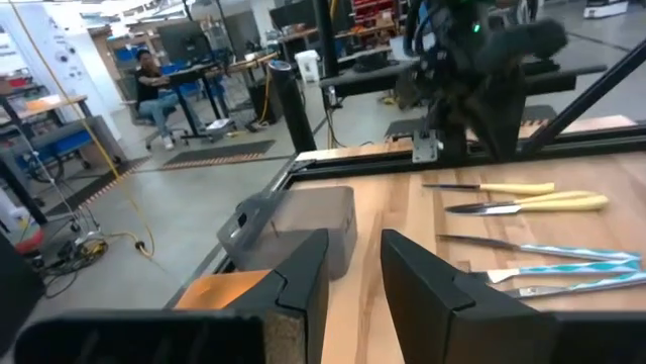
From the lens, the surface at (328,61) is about 4 ft away.
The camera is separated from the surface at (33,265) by 9 ft.
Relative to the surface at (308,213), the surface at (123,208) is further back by 9 ft.
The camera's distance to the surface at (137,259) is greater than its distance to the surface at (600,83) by 6 ft.
